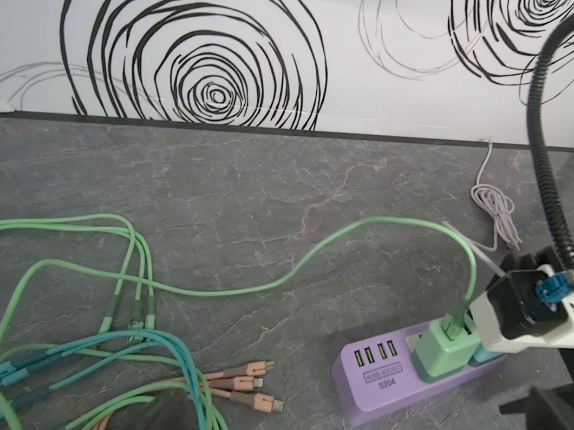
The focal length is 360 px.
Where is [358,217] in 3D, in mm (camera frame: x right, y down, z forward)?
(90, 3, 434)

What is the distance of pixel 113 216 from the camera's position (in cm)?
37.6

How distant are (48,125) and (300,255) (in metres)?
0.31

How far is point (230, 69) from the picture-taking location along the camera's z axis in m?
0.50

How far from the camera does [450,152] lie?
1.832ft

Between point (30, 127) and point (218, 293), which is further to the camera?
point (30, 127)

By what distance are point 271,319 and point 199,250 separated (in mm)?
96

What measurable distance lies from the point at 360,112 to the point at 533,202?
0.31 m

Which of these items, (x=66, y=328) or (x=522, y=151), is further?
(x=522, y=151)

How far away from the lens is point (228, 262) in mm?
370

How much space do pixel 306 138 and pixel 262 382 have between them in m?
0.32

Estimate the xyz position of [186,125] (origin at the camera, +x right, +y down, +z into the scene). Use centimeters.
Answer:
(-12.6, -11.1, 50.8)

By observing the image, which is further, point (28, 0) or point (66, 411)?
point (28, 0)

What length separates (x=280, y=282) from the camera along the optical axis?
1.180 feet

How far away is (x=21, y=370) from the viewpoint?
0.29m

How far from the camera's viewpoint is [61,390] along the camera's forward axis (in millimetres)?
290

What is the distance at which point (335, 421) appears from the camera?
0.29 m
